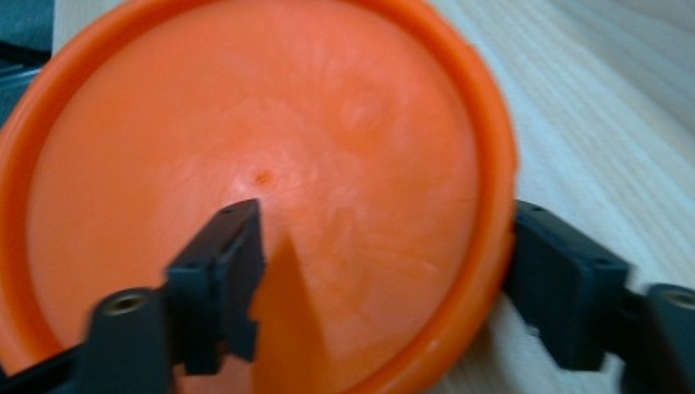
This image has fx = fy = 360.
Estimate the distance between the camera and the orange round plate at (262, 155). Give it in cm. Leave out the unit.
10.3
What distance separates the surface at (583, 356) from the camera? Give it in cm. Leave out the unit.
6.1
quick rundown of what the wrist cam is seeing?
A round orange plate-like object with a raised rim fills most of the view, resting on a pale surface. Two dark gripper fingers reach in from the bottom, one in front of the orange object and the other by its right edge. Something dark and hard to identify shows at the top left.
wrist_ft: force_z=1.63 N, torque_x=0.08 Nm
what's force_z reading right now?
force_z is reading 1.63 N.
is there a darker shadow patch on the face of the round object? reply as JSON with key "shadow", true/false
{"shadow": true}
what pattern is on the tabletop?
Streaky wood grain
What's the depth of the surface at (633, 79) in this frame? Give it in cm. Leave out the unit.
13.1
